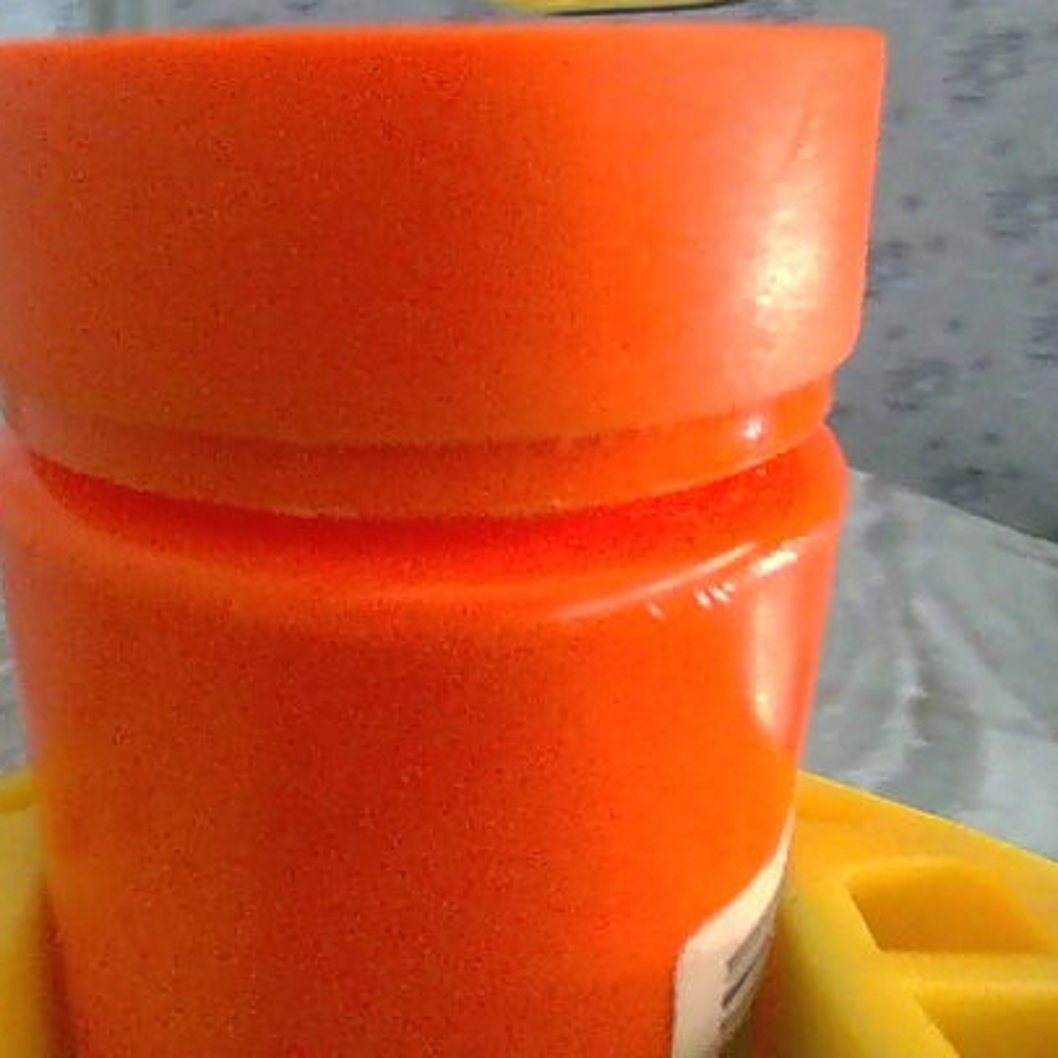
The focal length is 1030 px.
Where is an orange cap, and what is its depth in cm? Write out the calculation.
Location: (499, 269)
Edge pixels: (412, 30), (423, 512)
Size in pixels = √((423 - 412)² + (512 - 30)²) = 482 px
Actual size ≈ 1.9 cm
Depth = focal length · actual size / size in pixels = 1030 · 1.9 / 482 = 4.1 cm
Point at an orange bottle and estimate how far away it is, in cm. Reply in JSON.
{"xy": [418, 483], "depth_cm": 4.2}
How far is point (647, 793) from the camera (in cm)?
4.7
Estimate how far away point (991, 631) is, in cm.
54.5
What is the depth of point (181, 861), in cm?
4.9
